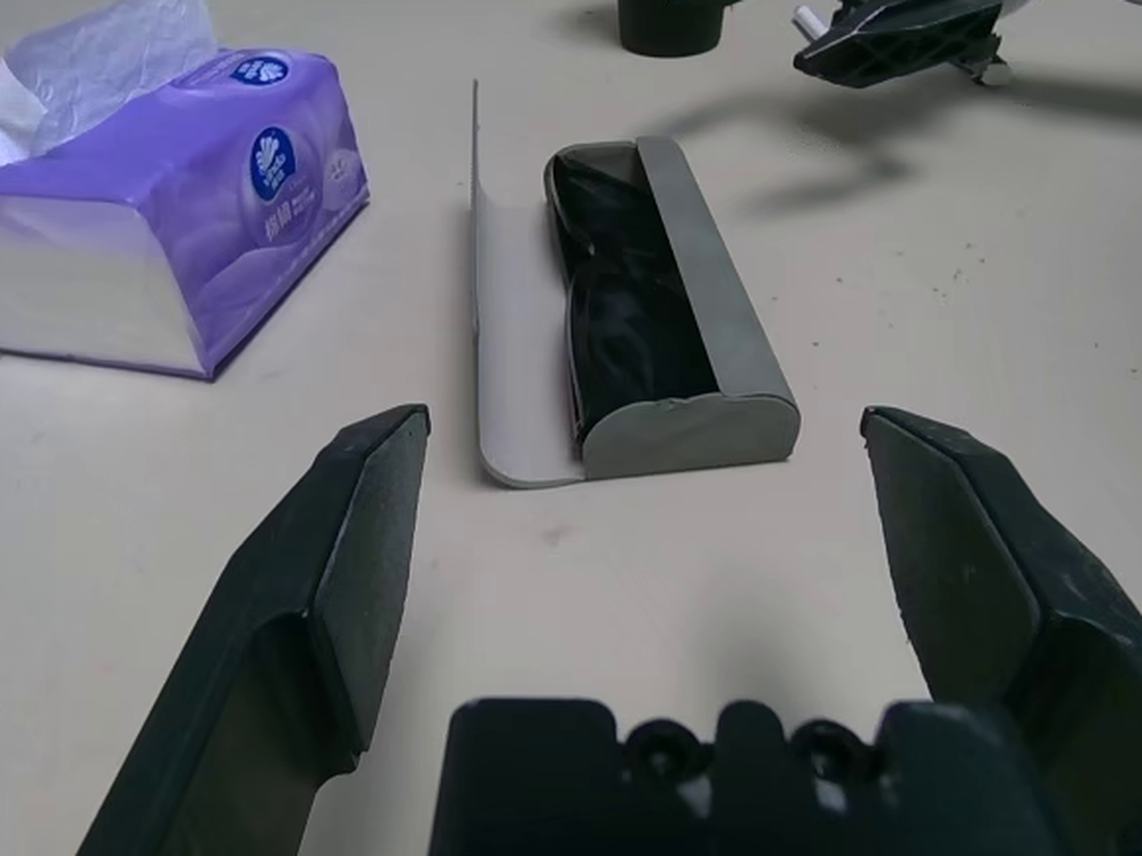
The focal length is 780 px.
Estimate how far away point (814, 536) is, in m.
0.19
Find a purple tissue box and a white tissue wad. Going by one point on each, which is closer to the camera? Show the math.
Purple tissue box: pixel (132, 246), depth: about 21.9 cm
White tissue wad: pixel (71, 73), depth: about 24.2 cm
Compare the depths: 21.9 < 24.2
Answer: purple tissue box
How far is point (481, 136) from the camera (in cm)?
37.7
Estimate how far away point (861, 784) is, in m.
0.06
